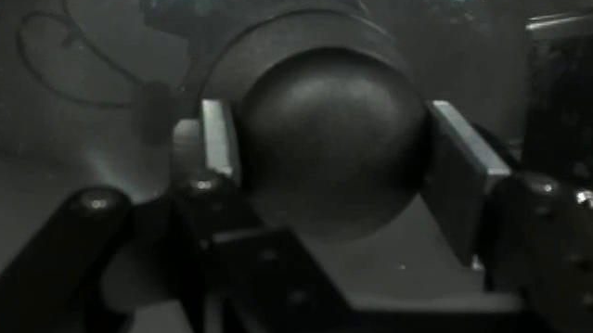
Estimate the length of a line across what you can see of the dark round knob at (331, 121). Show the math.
Real span ≈ 4.3 cm
Opposite edges: (329, 50), (335, 239)
Span in pixels = √((335 − 329)² + (239 − 50)²) = 189 px
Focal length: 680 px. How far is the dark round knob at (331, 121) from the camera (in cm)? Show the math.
Distance from the camera = focal length × real span ÷ span in pixels = 680 × 4.3 ÷ 189 = 15.5 cm
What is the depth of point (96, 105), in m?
0.20
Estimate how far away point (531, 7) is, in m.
0.20
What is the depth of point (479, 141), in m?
0.14
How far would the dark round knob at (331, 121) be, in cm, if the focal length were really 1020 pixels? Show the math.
Distance from the camera = focal length × real span ÷ span in pixels = 1020 × 4.3 ÷ 189 = 23.2 cm
